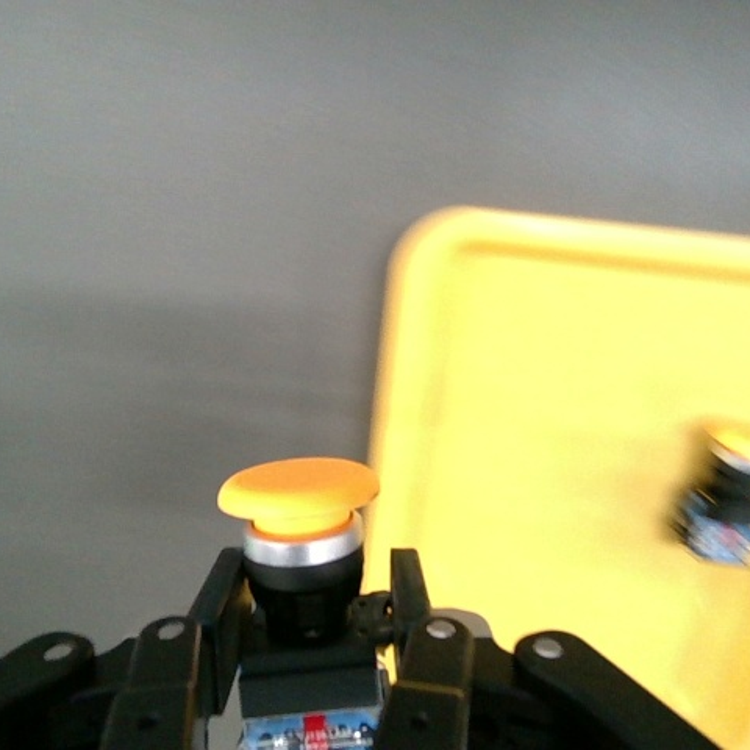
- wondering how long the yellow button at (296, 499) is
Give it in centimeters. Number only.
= 3.7
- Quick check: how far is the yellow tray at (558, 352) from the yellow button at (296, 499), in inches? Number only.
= 9.8
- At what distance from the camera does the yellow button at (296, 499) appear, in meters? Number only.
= 0.135
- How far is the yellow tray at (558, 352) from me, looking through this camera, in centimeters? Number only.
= 34.3
